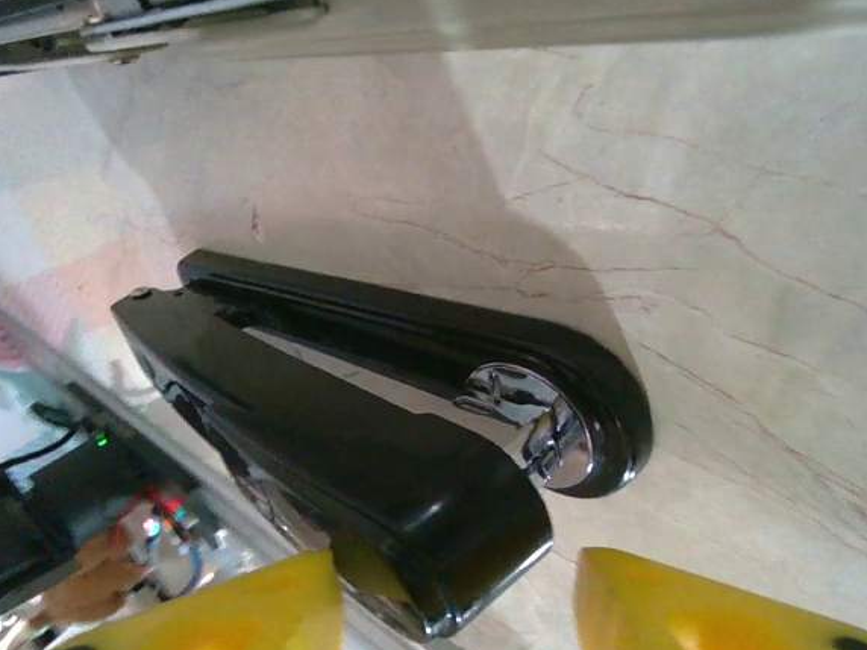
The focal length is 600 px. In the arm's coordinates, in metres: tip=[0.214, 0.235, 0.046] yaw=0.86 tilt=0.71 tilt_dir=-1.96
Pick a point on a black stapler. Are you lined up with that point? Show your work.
Black stapler: pixel (381, 461)
Going straight down, the gripper lands at: (458, 581)
Error right in the picture ≈ -0.016 m
Error up in the picture ≈ 0.015 m
Picture right, in the arm's axes = (cos(yaw), sin(yaw)) = (cos(0.86), sin(0.86)) = (0.652, 0.758)
Picture up, in the arm's axes = (-sin(yaw), cos(yaw)) = (-0.758, 0.652)
Move = error right · picture right + error up · picture up = -0.016 · (0.652, 0.758) + 0.015 · (-0.758, 0.652) = (-0.022, -0.002) m
Goal = tip + move = (0.214, 0.235) + (-0.022, -0.002) = (0.192, 0.233) m
Distance to move = √((-0.022)² + (-0.002)²) = 0.022 m
Lined up (within 0.02 m)? 0.022 ≥ 0.02, so no
